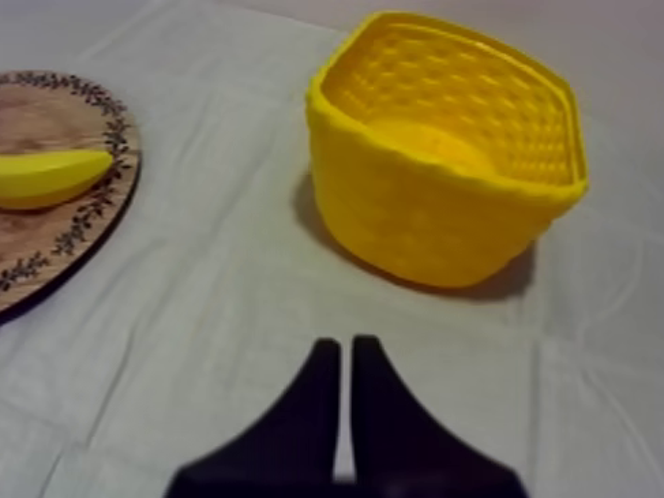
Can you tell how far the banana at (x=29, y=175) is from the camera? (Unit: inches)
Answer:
11.6 in
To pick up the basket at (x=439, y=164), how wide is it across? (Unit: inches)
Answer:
6.5 in
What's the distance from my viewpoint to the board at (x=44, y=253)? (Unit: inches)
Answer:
11.4 in
